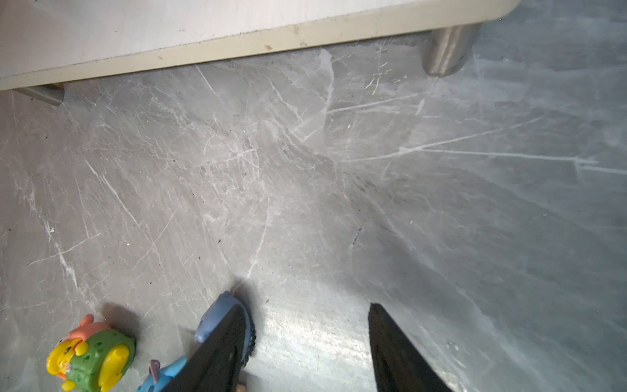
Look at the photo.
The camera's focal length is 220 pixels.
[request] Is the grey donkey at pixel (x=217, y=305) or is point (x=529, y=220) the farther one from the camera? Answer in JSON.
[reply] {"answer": "grey donkey at pixel (x=217, y=305)"}
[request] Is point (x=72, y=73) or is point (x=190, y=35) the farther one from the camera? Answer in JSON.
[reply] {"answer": "point (x=72, y=73)"}
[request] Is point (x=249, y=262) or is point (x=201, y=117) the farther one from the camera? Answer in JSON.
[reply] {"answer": "point (x=201, y=117)"}
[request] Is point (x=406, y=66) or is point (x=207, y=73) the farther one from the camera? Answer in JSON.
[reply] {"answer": "point (x=207, y=73)"}
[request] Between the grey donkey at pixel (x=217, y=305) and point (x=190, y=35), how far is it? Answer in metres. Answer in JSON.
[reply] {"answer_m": 0.170}
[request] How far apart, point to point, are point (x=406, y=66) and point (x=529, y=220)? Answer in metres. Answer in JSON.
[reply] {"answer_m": 0.119}
